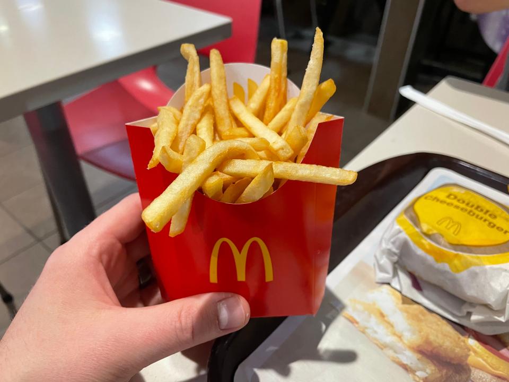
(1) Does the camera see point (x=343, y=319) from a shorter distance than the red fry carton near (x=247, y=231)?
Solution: No.
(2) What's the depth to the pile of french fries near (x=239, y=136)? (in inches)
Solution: I'd estimate 11.6 inches.
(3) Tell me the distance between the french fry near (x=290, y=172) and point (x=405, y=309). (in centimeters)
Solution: Somewhere around 13.8 centimeters.
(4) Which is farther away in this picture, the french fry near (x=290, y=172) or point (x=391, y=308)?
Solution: I think point (x=391, y=308).
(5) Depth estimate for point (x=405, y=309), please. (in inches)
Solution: Maybe 13.4 inches.
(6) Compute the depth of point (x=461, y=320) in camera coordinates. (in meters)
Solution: Depth: 0.328 meters.
